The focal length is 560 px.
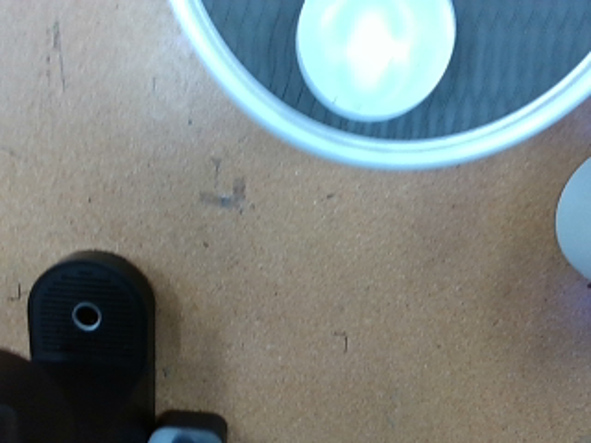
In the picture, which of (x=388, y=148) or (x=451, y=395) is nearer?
(x=388, y=148)

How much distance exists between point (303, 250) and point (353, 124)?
231 millimetres

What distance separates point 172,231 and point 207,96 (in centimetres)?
13.8

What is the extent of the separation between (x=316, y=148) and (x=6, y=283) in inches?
16.06

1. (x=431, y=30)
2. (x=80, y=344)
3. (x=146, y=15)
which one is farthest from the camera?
(x=80, y=344)

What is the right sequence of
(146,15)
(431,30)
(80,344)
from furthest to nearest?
(80,344) > (146,15) > (431,30)

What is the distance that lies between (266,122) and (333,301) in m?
0.278

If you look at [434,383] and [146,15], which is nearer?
[146,15]

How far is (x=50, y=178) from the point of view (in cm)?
55.3

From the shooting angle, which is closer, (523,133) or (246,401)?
(523,133)

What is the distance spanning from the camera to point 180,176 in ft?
1.798

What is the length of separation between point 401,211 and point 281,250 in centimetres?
12.5

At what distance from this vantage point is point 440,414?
0.606 m

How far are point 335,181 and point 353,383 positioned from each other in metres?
0.218

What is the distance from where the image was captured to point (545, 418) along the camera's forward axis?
0.603 m

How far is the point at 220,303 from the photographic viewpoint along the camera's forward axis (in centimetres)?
58.2

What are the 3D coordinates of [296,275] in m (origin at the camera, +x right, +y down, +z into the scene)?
(-0.009, 0.056, 0.571)

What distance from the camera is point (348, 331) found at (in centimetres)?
58.5

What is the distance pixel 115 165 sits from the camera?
1.795 ft

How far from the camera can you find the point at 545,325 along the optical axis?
57.5 centimetres

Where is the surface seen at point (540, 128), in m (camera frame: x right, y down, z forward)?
(0.140, -0.055, 0.338)

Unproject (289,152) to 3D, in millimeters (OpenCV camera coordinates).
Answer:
(-15, -65, 538)

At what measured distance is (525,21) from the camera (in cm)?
33.5
